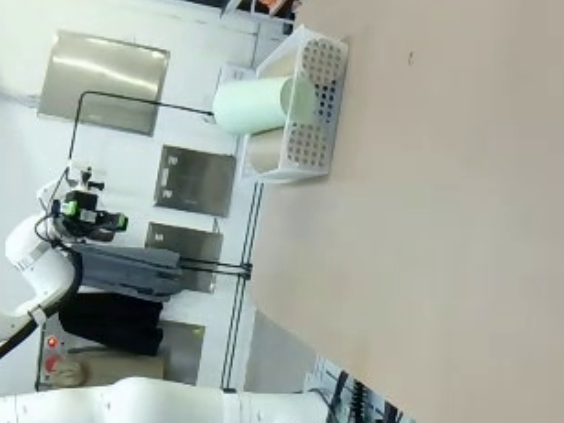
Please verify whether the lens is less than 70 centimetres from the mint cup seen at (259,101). Nope
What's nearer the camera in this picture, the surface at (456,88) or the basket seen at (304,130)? The surface at (456,88)
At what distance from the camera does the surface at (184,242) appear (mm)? 4308 millimetres
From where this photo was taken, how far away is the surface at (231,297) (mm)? 4393 millimetres
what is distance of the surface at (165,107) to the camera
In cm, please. 426.7 centimetres
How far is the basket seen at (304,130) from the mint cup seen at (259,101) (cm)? 10.1 centimetres
